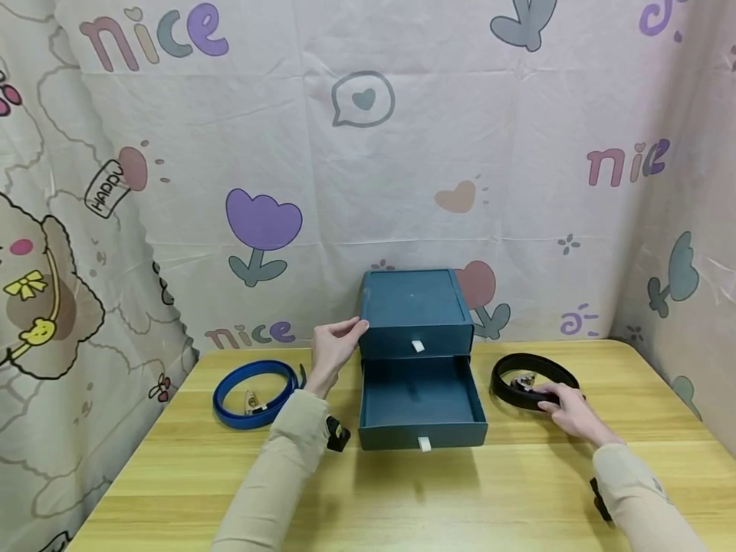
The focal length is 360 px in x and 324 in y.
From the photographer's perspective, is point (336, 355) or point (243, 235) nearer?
point (336, 355)

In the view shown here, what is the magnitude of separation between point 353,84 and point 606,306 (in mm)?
736

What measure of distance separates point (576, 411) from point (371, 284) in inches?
16.47

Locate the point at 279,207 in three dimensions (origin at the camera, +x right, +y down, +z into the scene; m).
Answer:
(-0.166, -0.142, 0.676)

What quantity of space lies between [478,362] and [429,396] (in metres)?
0.228

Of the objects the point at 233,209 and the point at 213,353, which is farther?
the point at 213,353

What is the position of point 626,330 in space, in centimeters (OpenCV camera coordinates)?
(64.8, 15.2, 85.5)

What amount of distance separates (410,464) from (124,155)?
74.8 centimetres

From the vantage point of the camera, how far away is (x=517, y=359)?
2.345ft

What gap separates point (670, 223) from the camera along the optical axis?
2.241 ft

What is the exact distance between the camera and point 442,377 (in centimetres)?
63.8

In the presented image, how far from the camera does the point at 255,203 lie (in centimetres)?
67.4

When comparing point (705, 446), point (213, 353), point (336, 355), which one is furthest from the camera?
point (213, 353)

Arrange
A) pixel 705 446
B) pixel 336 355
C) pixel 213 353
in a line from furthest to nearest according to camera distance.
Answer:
pixel 213 353 → pixel 705 446 → pixel 336 355

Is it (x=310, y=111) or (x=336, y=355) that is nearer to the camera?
(x=336, y=355)

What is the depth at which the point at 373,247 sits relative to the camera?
72.6 cm

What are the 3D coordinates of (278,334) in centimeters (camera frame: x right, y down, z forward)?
(-20.6, 15.1, 84.2)

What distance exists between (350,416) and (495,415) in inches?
10.67

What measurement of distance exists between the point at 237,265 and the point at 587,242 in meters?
0.720

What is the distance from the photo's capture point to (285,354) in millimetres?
814

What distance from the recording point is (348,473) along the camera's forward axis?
0.574m

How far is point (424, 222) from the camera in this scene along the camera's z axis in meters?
0.698

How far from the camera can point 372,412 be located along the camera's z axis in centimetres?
58.5
